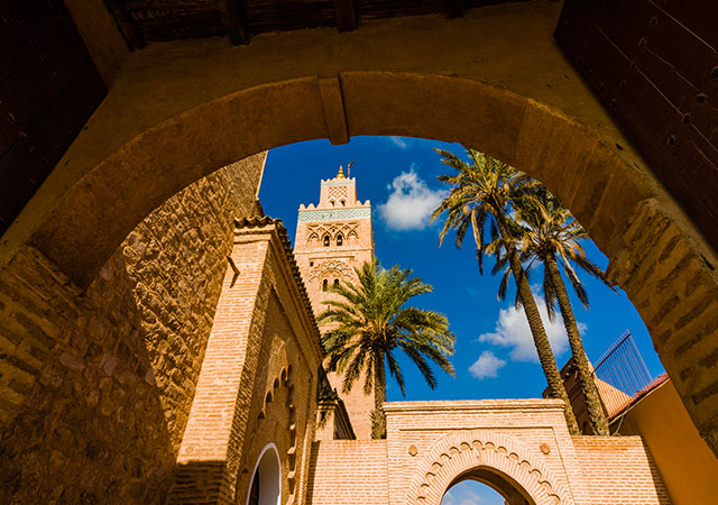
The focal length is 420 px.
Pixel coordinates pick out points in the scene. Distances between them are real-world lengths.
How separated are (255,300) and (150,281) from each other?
2.00 m

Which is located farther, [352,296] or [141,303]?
[352,296]

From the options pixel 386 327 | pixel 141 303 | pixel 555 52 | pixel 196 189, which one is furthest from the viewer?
pixel 386 327

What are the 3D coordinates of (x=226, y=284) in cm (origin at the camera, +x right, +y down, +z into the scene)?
(-211, 51, 660)

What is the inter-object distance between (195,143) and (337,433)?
1386 centimetres

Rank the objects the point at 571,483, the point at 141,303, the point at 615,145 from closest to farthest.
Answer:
the point at 615,145, the point at 141,303, the point at 571,483

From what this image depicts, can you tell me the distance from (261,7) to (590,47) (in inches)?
81.7

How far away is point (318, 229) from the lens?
100 ft

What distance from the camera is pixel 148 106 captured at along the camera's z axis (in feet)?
8.82

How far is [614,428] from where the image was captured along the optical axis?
12.6 meters

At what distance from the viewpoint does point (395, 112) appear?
281 centimetres

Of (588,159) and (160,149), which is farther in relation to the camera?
(160,149)

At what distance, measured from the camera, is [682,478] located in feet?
30.7

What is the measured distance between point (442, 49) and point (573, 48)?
776 millimetres

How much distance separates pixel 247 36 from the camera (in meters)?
2.89

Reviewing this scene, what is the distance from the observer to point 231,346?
19.4ft

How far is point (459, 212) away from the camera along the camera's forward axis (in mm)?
14680

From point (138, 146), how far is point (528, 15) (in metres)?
2.65

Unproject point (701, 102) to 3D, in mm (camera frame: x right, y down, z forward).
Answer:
(1386, -606, 1681)

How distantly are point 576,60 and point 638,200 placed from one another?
3.52ft

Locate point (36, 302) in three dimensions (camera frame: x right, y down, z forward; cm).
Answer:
(-170, 26, 219)

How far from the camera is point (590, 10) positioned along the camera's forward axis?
7.61 feet

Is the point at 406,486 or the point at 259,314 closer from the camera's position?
the point at 259,314
